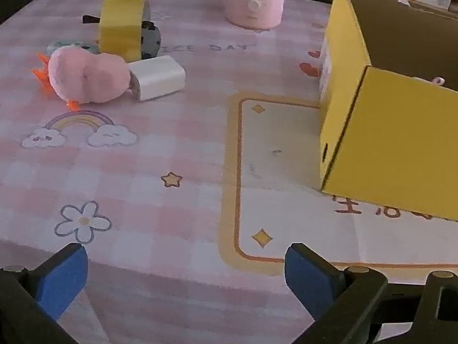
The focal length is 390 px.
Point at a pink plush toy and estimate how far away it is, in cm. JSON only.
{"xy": [81, 76], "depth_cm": 33.9}
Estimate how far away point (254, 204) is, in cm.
28.8
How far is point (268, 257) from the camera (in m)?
0.25
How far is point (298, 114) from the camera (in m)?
0.38
